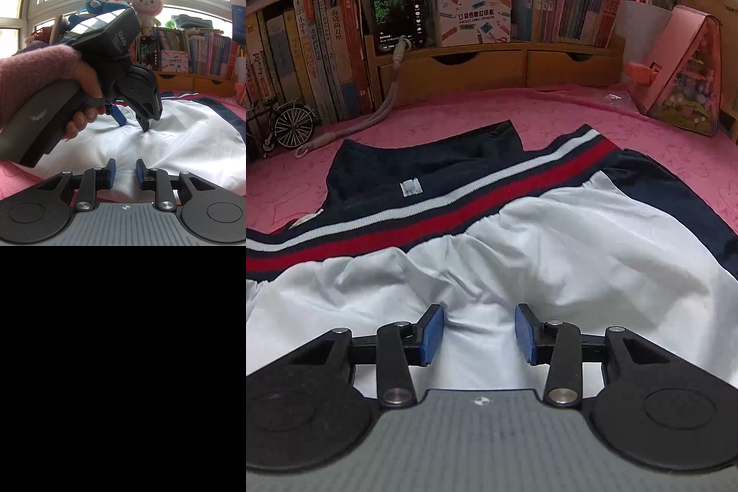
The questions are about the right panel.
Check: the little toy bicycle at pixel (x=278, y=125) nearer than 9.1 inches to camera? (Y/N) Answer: N
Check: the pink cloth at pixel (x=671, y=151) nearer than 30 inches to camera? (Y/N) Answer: Y
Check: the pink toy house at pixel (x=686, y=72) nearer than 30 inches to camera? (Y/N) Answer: Y
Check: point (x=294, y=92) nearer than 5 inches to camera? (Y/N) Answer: N
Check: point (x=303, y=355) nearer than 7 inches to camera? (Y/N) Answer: Y
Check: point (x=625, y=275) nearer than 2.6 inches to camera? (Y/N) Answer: N
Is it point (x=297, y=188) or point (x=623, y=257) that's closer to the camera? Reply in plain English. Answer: Checking point (x=297, y=188) against point (x=623, y=257), the one with less depth is point (x=623, y=257).
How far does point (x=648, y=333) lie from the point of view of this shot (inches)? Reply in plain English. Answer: From the look of it, point (x=648, y=333) is 5.3 inches from the camera.
